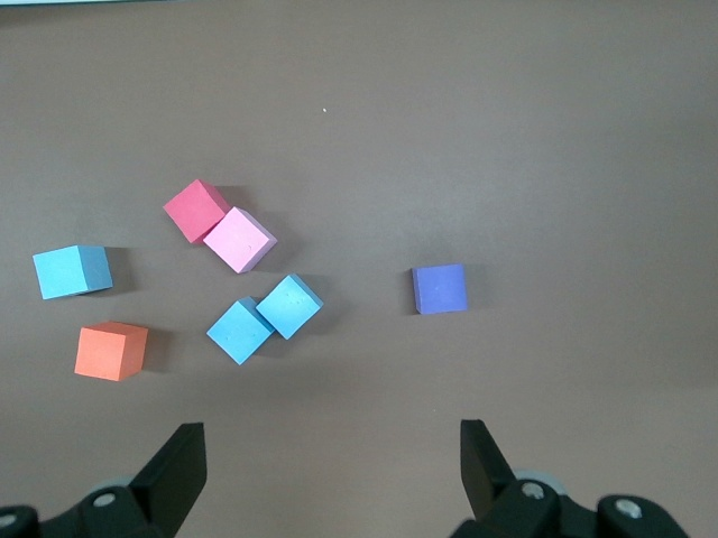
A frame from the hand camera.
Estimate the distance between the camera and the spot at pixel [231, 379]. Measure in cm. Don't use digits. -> Sixty-two centimetres.
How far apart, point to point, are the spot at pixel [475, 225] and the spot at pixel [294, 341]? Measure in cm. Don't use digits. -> Thirty centimetres.
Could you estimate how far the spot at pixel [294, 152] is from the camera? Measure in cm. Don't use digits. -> Sixty-one centimetres.
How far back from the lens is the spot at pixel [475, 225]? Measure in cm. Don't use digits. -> Sixty-one centimetres.
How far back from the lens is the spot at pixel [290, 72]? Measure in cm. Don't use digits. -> Sixty centimetres.
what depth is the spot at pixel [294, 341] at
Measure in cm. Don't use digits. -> Sixty-two centimetres.
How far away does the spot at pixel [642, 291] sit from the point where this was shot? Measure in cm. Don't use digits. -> Sixty-one centimetres.
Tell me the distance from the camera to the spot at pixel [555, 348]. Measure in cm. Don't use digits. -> Sixty-two centimetres.
